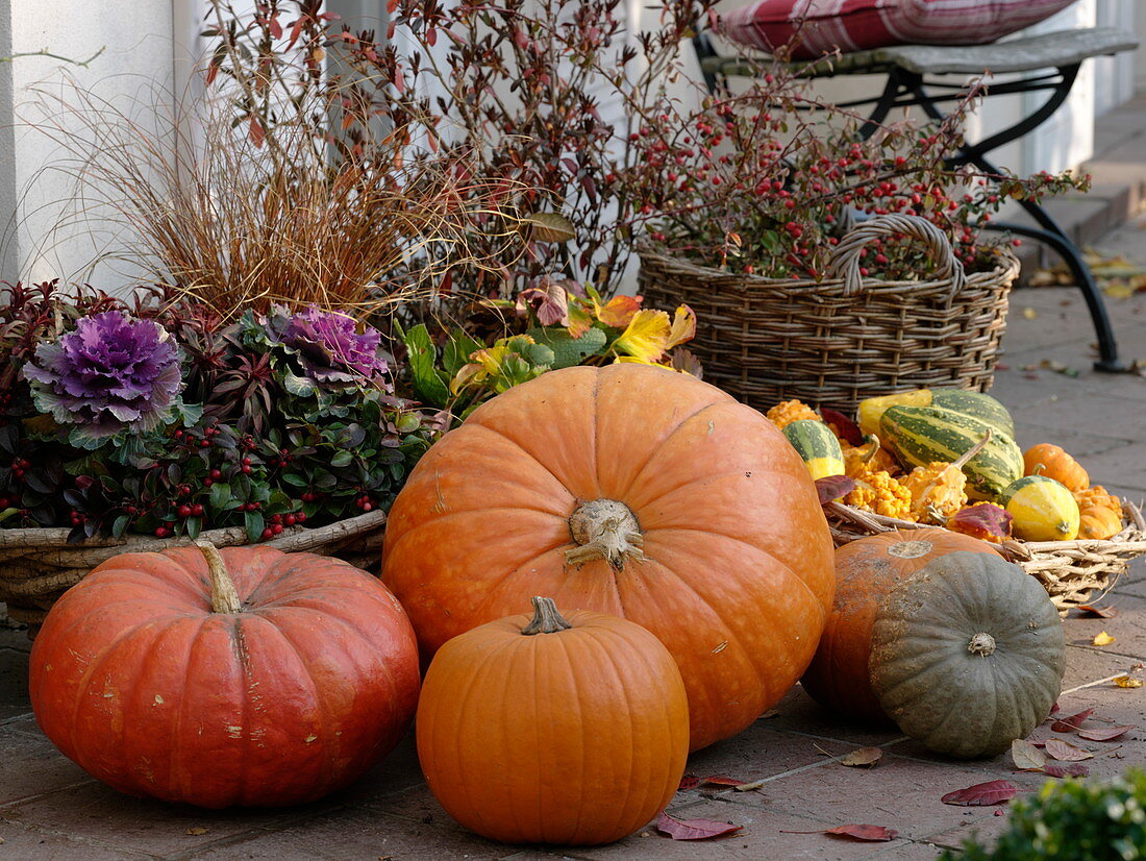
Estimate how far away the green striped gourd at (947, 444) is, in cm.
322.5
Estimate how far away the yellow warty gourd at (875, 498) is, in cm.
306.1
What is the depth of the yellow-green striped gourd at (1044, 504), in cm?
303.5
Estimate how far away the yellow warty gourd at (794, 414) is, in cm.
335.7
